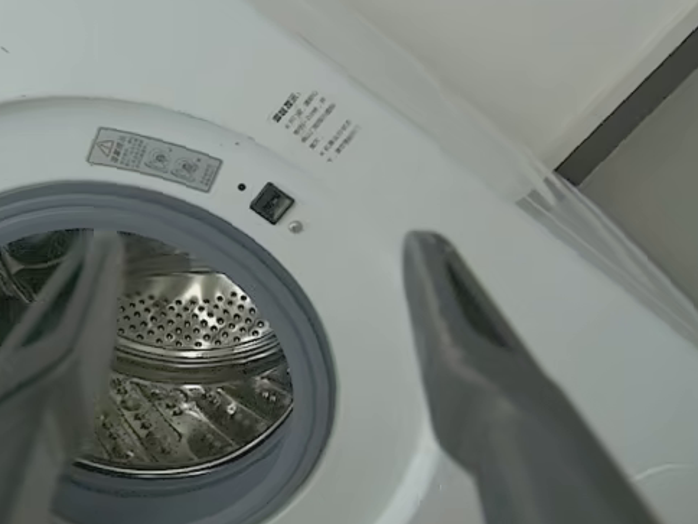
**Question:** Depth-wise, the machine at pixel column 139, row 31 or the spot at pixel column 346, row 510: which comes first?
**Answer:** machine at pixel column 139, row 31

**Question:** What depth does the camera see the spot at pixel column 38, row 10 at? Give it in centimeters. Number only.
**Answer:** 38

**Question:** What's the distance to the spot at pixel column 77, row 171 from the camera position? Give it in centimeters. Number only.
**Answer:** 45

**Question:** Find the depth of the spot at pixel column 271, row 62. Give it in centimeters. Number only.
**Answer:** 40

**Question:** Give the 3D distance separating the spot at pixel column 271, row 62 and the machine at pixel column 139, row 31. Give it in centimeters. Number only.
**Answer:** 8

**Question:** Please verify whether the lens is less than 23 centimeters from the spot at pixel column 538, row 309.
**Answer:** No

